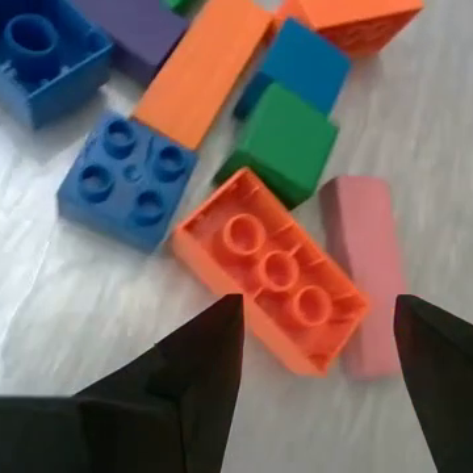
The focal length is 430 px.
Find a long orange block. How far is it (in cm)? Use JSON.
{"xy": [189, 90], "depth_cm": 14.7}
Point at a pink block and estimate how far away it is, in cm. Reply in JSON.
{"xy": [356, 199], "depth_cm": 16.7}
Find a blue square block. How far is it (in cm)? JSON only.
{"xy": [122, 188], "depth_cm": 12.6}
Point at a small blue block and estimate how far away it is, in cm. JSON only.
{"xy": [34, 51], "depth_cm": 12.8}
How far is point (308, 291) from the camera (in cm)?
14.1
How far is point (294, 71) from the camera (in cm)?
14.9
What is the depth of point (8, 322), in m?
0.123
